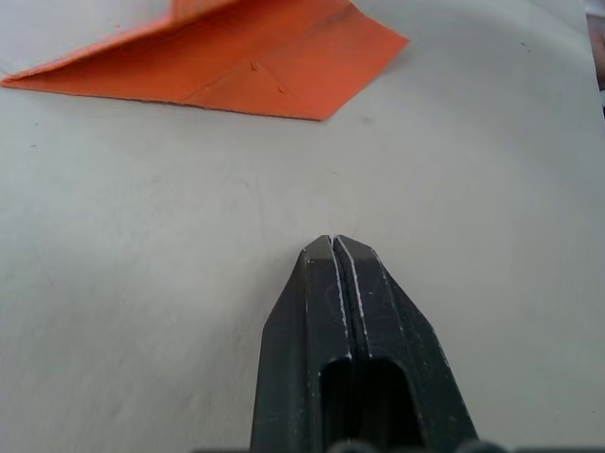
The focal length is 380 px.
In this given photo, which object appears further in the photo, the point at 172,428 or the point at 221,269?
the point at 221,269

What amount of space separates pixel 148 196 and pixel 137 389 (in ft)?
0.167

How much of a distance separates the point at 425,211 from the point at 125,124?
0.101m

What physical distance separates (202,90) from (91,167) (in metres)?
0.047

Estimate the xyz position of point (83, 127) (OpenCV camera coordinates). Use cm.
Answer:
(-6.6, -3.0, 11.2)

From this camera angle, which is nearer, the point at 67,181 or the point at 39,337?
the point at 39,337

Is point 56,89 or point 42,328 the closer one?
point 42,328

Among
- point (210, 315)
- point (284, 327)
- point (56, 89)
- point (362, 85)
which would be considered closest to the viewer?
point (284, 327)

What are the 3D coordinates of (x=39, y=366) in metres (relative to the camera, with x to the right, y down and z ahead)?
(-0.054, 0.029, 0.076)

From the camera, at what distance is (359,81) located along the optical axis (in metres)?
0.163

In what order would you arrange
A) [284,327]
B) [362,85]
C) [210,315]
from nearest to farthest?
[284,327] < [210,315] < [362,85]

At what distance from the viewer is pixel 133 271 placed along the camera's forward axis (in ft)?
0.300

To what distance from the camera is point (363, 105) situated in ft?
0.505

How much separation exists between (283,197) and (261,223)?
0.012 meters

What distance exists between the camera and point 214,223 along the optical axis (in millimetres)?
104

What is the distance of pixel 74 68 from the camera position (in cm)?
12.3

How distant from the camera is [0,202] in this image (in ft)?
0.307

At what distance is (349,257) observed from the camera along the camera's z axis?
0.261 ft

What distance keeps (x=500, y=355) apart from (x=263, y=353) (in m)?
0.072

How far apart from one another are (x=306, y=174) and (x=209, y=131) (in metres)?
0.035

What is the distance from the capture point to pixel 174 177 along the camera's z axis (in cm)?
11.0

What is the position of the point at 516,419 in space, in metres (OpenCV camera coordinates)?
(0.053, 0.048, 0.092)

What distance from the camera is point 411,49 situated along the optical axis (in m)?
0.192
